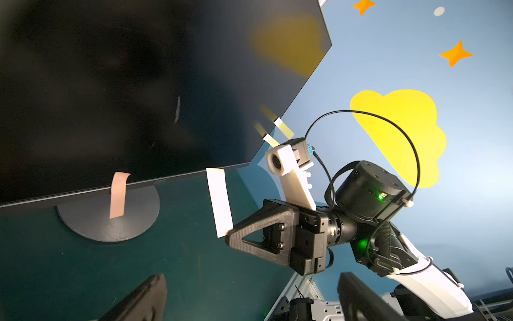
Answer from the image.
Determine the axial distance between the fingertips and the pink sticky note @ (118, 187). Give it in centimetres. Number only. 15.8
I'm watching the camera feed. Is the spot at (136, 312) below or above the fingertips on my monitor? below
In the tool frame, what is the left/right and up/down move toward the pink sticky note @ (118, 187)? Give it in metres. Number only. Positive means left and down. 0.191, 0.043
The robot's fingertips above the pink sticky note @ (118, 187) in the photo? no
